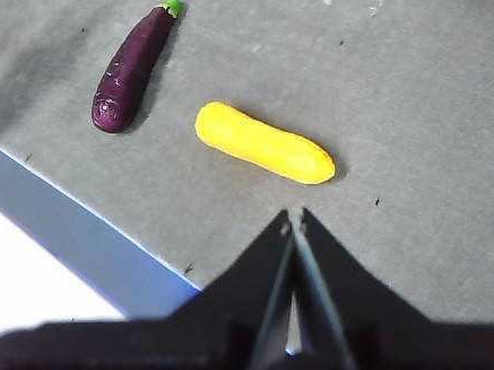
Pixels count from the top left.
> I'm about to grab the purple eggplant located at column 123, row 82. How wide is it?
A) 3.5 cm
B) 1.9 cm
A) 3.5 cm
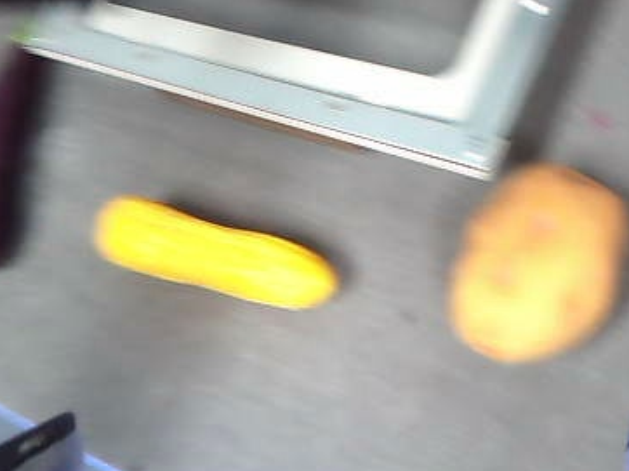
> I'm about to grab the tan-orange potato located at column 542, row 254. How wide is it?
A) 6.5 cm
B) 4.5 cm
A) 6.5 cm
